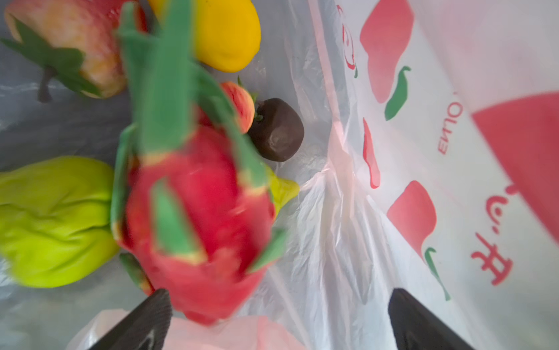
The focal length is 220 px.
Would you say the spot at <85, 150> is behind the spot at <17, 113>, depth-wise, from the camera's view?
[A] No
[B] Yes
[B]
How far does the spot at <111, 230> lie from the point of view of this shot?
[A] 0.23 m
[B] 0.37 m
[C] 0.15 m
[C]
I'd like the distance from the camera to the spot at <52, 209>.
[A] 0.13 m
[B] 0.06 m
[A]
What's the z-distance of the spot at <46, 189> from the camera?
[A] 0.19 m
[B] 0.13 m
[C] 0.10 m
[B]
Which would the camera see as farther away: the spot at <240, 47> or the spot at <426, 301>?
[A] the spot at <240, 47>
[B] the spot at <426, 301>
[B]
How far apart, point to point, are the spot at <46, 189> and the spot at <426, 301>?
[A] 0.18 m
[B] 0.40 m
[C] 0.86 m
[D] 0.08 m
[B]
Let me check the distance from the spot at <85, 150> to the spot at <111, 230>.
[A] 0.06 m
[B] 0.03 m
[A]
